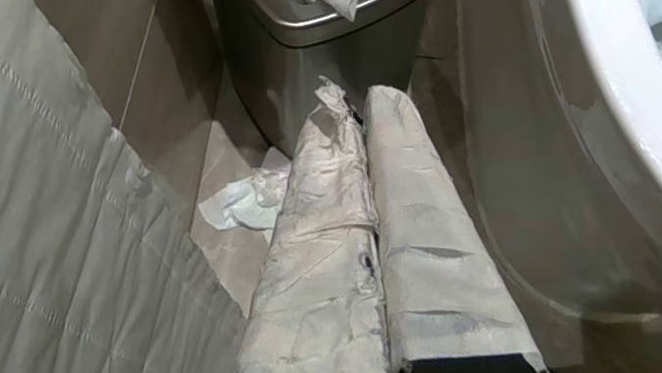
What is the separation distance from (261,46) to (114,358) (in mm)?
374

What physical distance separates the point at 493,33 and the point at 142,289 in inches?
22.76

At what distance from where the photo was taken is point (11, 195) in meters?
0.16

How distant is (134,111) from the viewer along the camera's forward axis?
1.713ft

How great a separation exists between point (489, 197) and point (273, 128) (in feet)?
0.85

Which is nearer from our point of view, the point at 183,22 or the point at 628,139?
the point at 628,139

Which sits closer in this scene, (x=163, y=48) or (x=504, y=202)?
(x=163, y=48)

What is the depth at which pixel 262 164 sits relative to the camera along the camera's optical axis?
2.554 feet

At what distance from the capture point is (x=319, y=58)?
0.54 m

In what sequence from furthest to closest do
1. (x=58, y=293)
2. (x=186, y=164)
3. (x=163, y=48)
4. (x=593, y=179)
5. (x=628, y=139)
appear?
(x=186, y=164)
(x=163, y=48)
(x=593, y=179)
(x=628, y=139)
(x=58, y=293)

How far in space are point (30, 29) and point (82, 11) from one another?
0.26m

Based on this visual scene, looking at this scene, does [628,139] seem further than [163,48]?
No

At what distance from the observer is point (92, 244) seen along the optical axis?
0.732ft

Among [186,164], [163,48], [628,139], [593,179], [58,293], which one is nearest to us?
[58,293]

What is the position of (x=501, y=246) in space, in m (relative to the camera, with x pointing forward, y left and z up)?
(0.764, -0.195, -0.068)

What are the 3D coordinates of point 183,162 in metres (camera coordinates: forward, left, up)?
(0.693, 0.161, 0.026)

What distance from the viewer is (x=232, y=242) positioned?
74.9 centimetres

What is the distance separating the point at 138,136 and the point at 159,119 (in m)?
0.05

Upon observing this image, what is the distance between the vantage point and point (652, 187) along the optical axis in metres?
0.36

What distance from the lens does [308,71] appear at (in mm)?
552

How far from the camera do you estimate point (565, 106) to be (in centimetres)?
42.3

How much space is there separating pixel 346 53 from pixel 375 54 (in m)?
0.04

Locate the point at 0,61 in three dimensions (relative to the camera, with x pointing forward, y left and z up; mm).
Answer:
(148, 79, 30)
